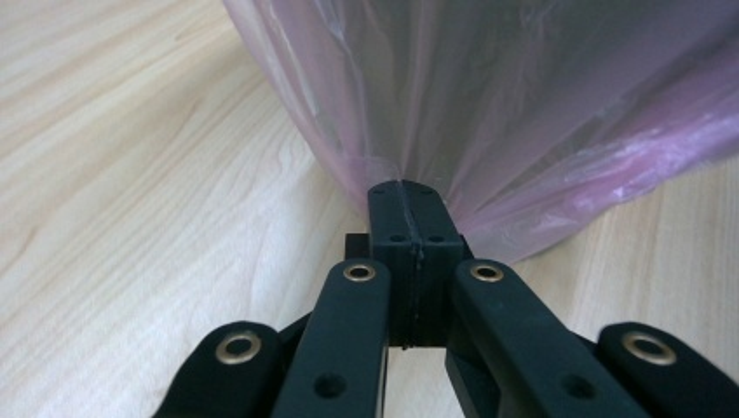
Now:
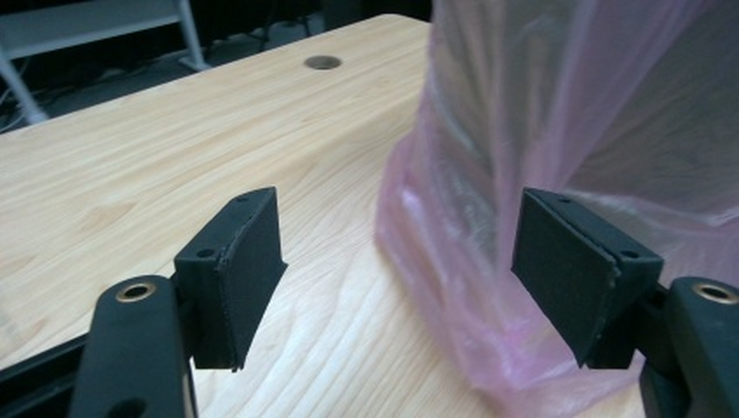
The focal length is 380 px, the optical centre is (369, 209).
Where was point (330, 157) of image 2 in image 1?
[220, 89]
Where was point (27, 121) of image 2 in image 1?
out of view
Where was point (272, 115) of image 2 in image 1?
[131, 35]
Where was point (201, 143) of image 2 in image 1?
[24, 89]
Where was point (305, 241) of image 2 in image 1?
[197, 219]
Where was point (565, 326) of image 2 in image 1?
on the gripper
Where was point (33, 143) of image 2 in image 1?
out of view
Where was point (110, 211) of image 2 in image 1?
out of view
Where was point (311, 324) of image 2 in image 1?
hidden
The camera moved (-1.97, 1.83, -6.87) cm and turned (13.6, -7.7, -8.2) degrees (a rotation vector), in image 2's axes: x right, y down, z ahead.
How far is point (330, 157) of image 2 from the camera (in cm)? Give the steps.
In image 1: (220, 89)
Lens distortion: small
Without the rotation = (220, 89) rotated by (-13.6, 7.7, 8.2) degrees = (293, 171)
Disparity in x = 293 - 330 = -37 px
Pixels from centre = 293 - 369 = -76 px
Depth = (focal length × move right - pixels from centre × move ahead) / disparity = (380 × (-1.97) - (-76) × (-6.87)) / (-37) = (-748.6 - 522.12) / (-37) = -1270.72 / (-37) = 34.3 cm
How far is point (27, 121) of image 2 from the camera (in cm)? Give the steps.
In image 1: out of view, so can't triangulate
Depth ≈ 151.6 cm
